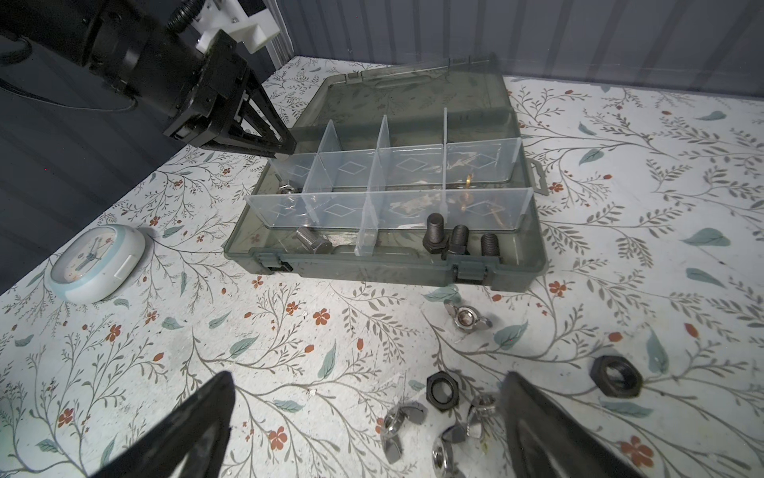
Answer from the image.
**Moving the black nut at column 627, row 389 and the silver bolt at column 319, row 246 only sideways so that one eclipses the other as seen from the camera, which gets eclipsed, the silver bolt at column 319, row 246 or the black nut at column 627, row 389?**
the silver bolt

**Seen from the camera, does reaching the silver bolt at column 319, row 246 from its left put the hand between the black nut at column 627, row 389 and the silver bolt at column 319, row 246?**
no

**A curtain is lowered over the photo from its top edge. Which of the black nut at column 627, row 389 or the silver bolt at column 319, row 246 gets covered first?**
the silver bolt

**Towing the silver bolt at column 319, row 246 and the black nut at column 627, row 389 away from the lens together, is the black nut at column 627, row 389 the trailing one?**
yes

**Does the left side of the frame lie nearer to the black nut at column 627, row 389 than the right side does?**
no

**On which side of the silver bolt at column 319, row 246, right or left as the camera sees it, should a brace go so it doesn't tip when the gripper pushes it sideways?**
left

